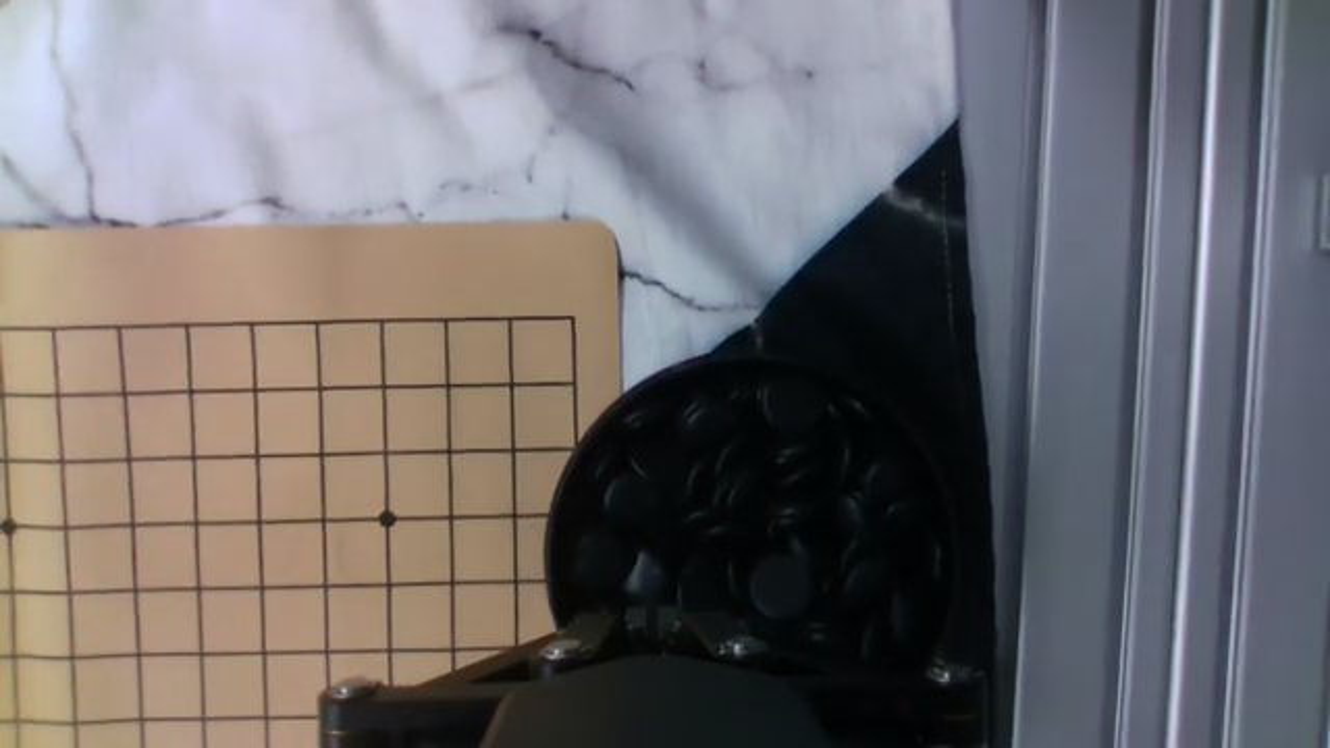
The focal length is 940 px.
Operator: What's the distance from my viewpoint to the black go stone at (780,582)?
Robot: 30.1cm
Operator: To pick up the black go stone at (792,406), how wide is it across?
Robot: 1.8cm
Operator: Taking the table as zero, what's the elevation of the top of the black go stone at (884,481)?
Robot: 4.2cm
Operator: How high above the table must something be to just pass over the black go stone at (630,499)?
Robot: 3.6cm
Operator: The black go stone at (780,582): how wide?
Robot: 1.9cm
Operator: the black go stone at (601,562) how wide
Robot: 1.7cm
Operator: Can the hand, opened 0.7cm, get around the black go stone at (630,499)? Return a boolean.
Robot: false
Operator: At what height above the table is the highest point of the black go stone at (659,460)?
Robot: 3.7cm
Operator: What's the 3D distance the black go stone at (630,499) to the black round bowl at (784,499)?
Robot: 4.9cm
